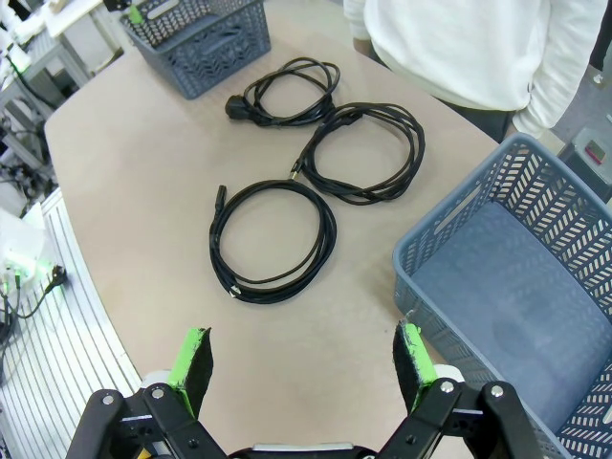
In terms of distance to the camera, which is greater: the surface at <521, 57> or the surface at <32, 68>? surface at <32, 68>
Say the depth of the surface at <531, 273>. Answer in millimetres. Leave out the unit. 370
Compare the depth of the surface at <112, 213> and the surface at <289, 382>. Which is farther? surface at <112, 213>
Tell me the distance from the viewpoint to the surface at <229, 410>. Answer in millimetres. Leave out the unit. 362
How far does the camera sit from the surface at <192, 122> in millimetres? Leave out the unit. 559
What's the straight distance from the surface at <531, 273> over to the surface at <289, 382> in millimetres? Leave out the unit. 325
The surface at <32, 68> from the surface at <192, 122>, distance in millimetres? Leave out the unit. 1059
